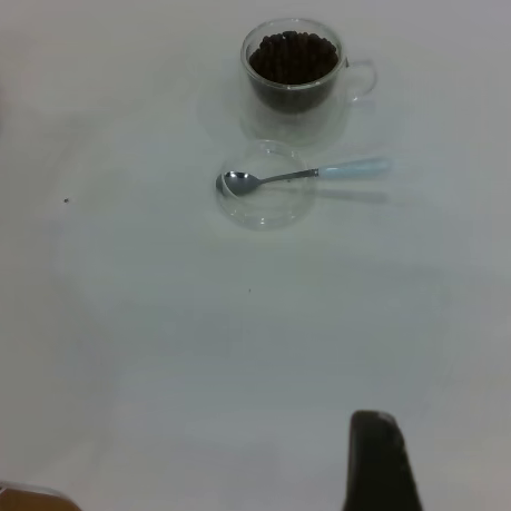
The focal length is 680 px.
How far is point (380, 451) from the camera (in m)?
0.107
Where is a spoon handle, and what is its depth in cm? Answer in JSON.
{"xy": [371, 167], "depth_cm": 60.1}
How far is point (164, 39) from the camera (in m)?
0.704
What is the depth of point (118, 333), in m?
0.527
